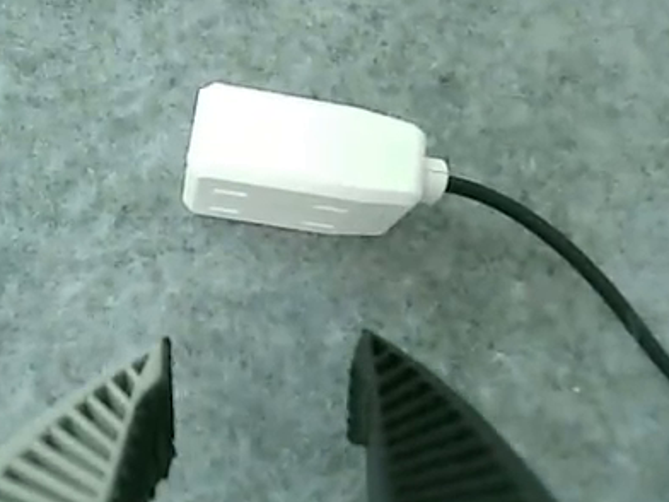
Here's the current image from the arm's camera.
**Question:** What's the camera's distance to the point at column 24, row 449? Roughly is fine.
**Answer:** Approximately 4 in.

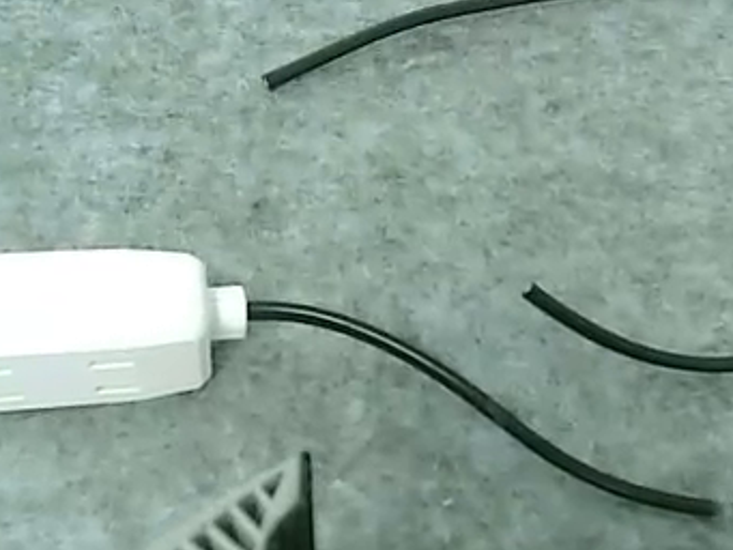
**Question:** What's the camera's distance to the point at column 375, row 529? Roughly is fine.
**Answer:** Approximately 7 in.

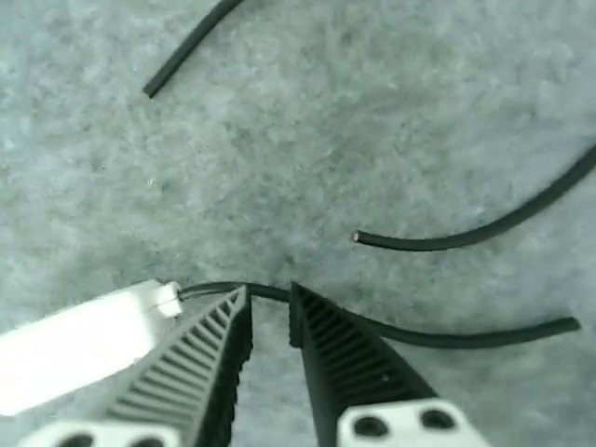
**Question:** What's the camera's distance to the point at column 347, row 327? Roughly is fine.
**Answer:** Approximately 4 in.

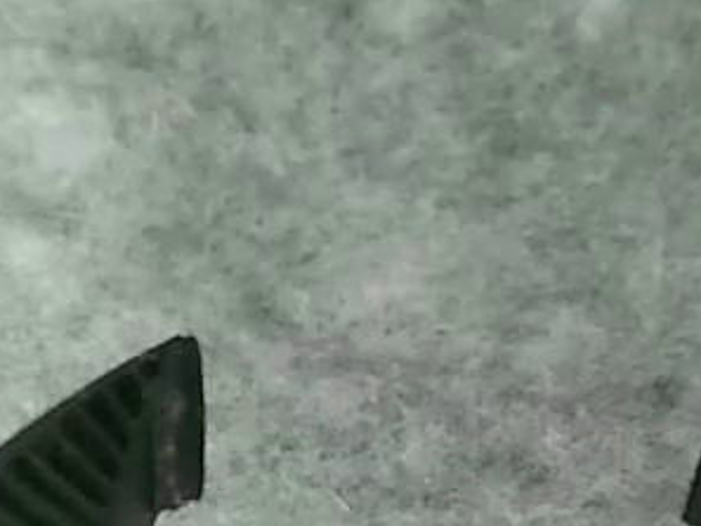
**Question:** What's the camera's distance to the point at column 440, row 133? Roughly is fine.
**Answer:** Approximately 4 in.

